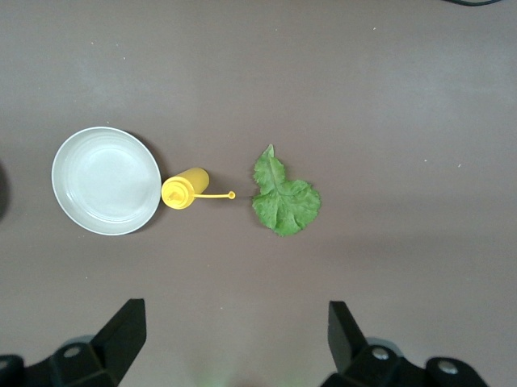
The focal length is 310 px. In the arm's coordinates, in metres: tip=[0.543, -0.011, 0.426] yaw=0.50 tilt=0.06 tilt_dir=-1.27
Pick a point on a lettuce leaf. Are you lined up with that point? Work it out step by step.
Lettuce leaf: at (286, 205)
Spot straight below the gripper: (255, 186)
Offset right in the picture ~ 0.057 m
Offset up in the picture ~ -0.033 m
Picture right, in the arm's axes = (cos(yaw), sin(yaw)) = (cos(0.50), sin(0.50)) = (0.878, 0.479)
Picture up, in the arm's axes = (-sin(yaw), cos(yaw)) = (-0.479, 0.878)
Move = offset right * picture right + offset up * picture up = 0.057 * (0.878, 0.479) + (-0.033) * (-0.479, 0.878) = (0.066, -0.002) m
New position = tip + move = (0.543, -0.011) + (0.066, -0.002) = (0.609, -0.013) m
Distance to move = sqrt(0.066**2 + (-0.002)**2) = 0.066 m
Lined up (within 0.02 m)? 0.066 >= 0.02, so no
